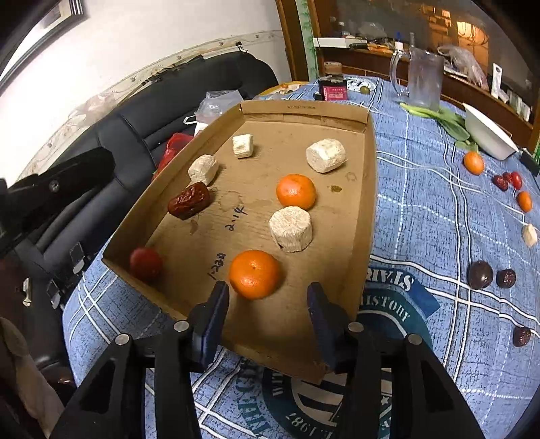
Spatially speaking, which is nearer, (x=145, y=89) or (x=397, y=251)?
(x=397, y=251)

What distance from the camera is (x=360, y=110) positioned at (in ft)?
0.741

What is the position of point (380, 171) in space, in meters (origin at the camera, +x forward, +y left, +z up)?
(0.200, -0.127, 0.070)

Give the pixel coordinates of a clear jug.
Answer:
[424,79]

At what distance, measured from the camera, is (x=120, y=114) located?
67.0 centimetres

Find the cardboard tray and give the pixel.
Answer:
(366, 189)

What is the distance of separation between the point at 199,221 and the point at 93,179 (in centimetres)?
12.7

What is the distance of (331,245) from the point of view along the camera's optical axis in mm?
157

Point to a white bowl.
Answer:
(489,135)

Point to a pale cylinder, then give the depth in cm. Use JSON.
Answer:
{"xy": [291, 229], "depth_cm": 14.4}

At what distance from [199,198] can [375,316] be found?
0.181 meters

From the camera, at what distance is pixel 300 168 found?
0.216 m

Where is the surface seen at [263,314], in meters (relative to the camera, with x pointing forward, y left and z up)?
(0.134, 0.002, -0.056)

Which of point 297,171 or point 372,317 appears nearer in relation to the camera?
point 372,317

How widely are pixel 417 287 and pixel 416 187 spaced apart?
117 mm

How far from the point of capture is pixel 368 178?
17.0 centimetres

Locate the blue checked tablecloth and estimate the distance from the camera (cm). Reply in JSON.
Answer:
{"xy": [422, 216], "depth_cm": 15.7}

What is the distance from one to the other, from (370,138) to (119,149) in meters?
0.974

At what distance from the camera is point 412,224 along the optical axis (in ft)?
0.507

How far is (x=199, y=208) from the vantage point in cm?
19.7

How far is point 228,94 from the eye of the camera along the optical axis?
65.4cm

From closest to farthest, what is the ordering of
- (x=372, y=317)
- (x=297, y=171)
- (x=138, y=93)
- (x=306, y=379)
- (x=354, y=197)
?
(x=306, y=379), (x=372, y=317), (x=354, y=197), (x=297, y=171), (x=138, y=93)
